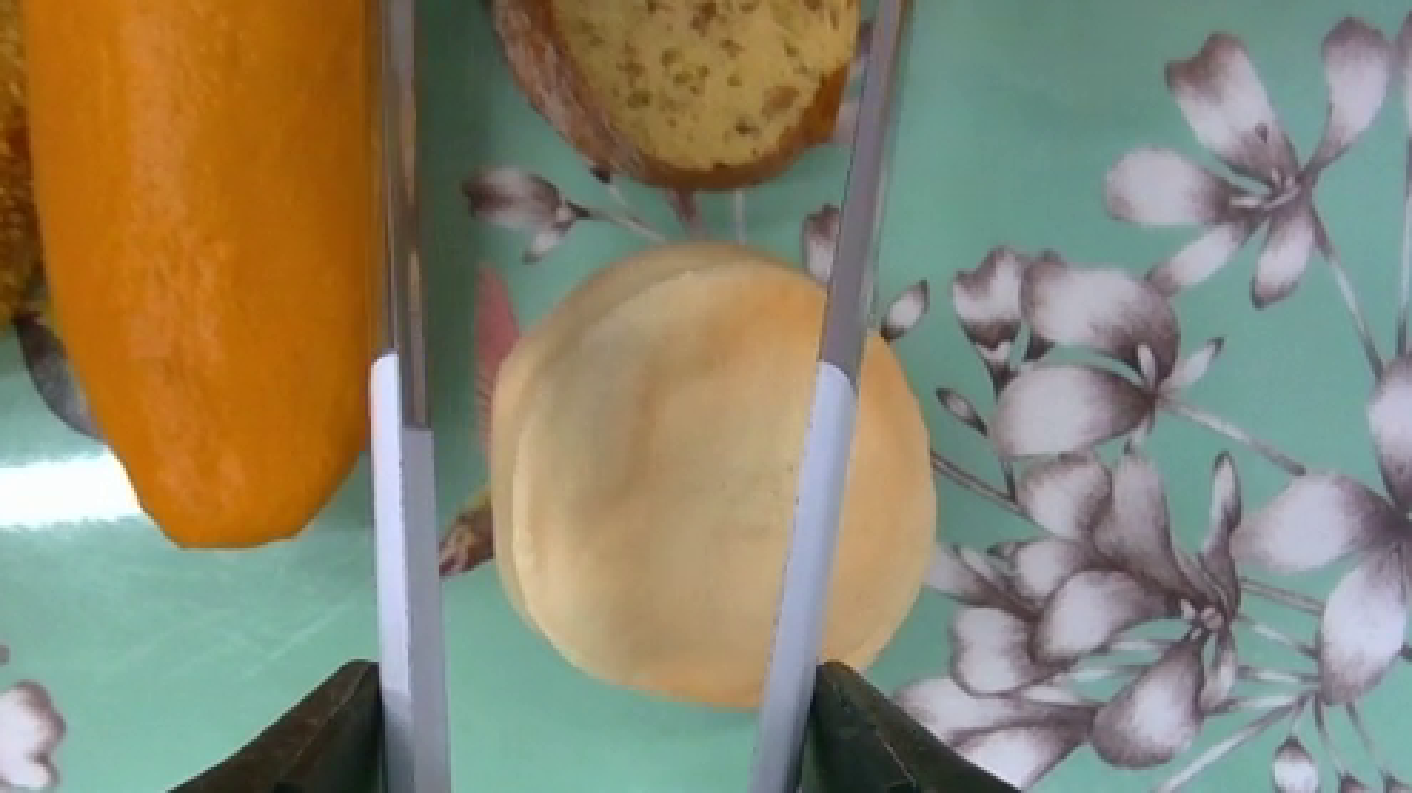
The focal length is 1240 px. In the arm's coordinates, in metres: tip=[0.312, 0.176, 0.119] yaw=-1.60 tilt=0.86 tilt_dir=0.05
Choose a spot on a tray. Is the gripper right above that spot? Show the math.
Tray: pixel (1270, 634)
Spot straight below the gripper: (631, 644)
Offset right in the image ≈ 0.124 m
Offset up in the image ≈ -0.003 m
Image right, in the arm's axes = (cos(yaw), sin(yaw)) = (cos(-1.60), sin(-1.60)) = (-0.029, -1.000)
Image up, in the arm's axes = (-sin(yaw), cos(yaw)) = (1.000, -0.029)
Move = offset right · image right + offset up · image up = 0.124 · (-0.029, -1.000) + (-0.003) · (1.000, -0.029) = (-0.007, -0.124) m
Target = tip + move = (0.312, 0.176) + (-0.007, -0.124) = (0.305, 0.052) m
Length of the move = √((-0.007)² + (-0.124)²) = 0.124 m
Lined up (within 0.02 m)? 0.124 ≥ 0.02, so no
